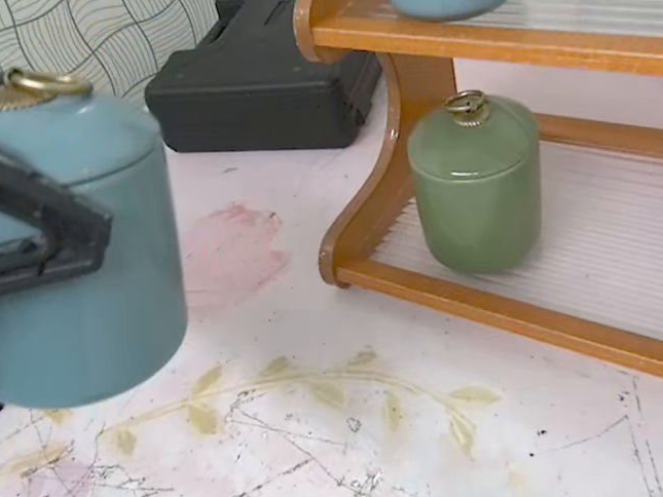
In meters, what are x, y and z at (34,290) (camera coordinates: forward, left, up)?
(0.201, 0.084, -0.012)

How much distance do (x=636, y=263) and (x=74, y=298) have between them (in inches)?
12.92

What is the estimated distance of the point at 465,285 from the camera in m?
0.415

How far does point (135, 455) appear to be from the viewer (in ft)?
1.371

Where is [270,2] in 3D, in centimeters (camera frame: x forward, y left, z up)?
(67.0, 5.5, 21.5)

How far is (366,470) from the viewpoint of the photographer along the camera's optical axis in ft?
1.208

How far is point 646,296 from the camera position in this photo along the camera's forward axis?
15.23 inches

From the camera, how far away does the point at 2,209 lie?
185 mm

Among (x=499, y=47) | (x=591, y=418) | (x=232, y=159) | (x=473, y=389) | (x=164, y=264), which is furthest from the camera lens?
(x=232, y=159)

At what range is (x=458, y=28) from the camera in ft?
1.142

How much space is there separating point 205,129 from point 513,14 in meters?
0.332

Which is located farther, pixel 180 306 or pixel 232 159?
pixel 232 159

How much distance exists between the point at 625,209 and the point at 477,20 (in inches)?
6.50

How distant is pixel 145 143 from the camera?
21.8cm

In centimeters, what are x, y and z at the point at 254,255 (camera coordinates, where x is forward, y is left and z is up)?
(52.0, 5.6, -0.6)

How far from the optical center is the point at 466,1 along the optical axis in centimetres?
34.2

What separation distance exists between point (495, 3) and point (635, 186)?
17.5 centimetres

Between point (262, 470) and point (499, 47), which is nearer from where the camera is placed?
point (499, 47)

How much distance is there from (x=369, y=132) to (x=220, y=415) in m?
0.274

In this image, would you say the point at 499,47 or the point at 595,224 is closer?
the point at 499,47

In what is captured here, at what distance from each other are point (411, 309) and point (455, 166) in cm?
10.2

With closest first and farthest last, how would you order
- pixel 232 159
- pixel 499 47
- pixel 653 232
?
1. pixel 499 47
2. pixel 653 232
3. pixel 232 159

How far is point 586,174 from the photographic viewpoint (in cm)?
47.1
